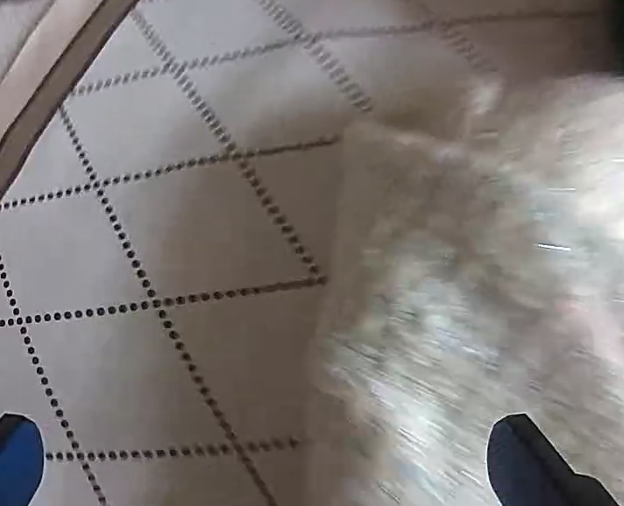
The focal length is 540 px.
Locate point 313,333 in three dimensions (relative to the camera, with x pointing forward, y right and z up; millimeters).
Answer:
(189, 1, -28)

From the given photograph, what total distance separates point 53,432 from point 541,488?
17.4cm

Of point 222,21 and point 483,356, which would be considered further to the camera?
point 222,21

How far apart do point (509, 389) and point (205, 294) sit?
112 mm

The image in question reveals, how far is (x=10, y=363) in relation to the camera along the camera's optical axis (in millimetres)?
197

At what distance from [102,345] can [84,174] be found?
79 millimetres

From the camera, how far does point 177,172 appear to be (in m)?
0.219

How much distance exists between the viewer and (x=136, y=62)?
0.245 m

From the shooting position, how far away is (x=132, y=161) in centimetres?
22.4

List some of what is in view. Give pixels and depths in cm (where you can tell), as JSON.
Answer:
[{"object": "quilted bed cover", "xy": [173, 227], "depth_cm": 21.0}, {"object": "large fluffy cream-white garment", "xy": [567, 367]}]

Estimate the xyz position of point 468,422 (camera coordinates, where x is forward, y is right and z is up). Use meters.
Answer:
(0.152, 0.047, -0.049)

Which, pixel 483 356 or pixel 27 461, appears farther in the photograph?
pixel 483 356

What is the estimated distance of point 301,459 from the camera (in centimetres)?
17.3

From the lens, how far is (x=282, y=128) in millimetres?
221

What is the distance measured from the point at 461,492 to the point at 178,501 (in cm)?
9.6

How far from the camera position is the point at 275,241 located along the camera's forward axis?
0.203 m

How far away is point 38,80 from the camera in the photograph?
0.252 metres
